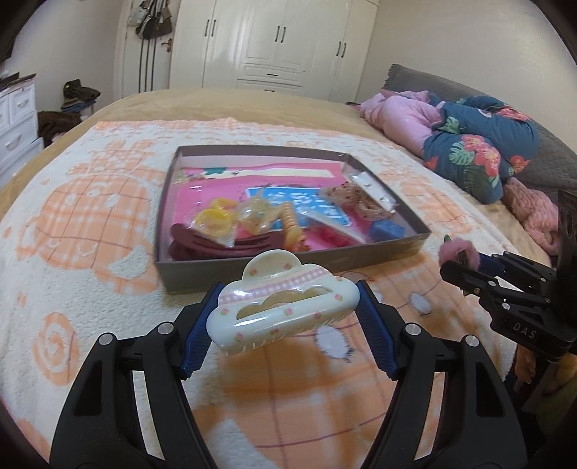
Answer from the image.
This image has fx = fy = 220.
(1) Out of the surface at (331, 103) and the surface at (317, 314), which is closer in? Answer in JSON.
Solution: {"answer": "surface at (317, 314)"}
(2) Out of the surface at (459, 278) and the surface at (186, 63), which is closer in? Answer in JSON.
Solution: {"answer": "surface at (459, 278)"}
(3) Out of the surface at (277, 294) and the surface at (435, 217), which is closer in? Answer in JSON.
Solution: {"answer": "surface at (277, 294)"}
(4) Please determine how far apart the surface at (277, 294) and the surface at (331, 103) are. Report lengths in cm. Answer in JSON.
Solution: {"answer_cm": 174.4}
